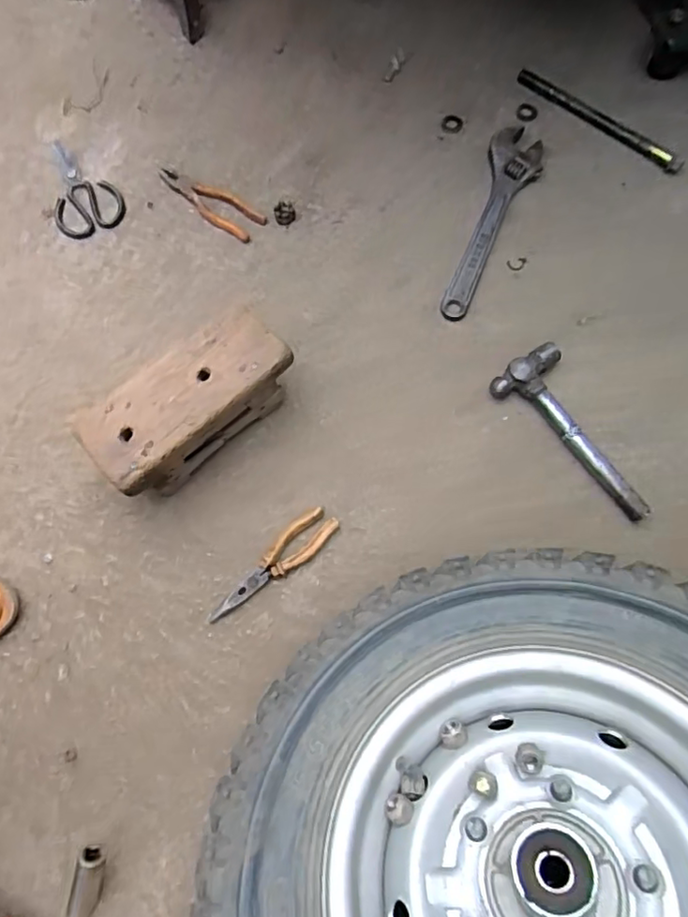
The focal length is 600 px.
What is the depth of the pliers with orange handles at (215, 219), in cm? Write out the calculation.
Opposite edges: (159, 174), (249, 234)
True size parallel to the image plane ~ 16.9 cm
Size in pixels = sqrt((249 - 159)**2 + (234 - 174)**2) = 108 px
Depth = focal length * true size / size in pixels = 600 * 16.9 / 108 = 93.9 cm
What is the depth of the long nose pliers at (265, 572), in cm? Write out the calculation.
Opposite edges: (319, 506), (213, 623)
True size parallel to the image plane ~ 19.8 cm
Size in pixels = sqrt((319 - 213)**2 + (623 - 506)**2) = 158 px
Depth = focal length * true size / size in pixels = 600 * 19.8 / 158 = 75.2 cm
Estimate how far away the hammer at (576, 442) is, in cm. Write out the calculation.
Opposite edges: (494, 377), (649, 514)
True size parallel to the image plane ~ 26.9 cm
Size in pixels = sqrt((649 - 494)**2 + (514 - 377)**2) = 207 px
Depth = focal length * true size / size in pixels = 600 * 26.9 / 207 = 78.0 cm
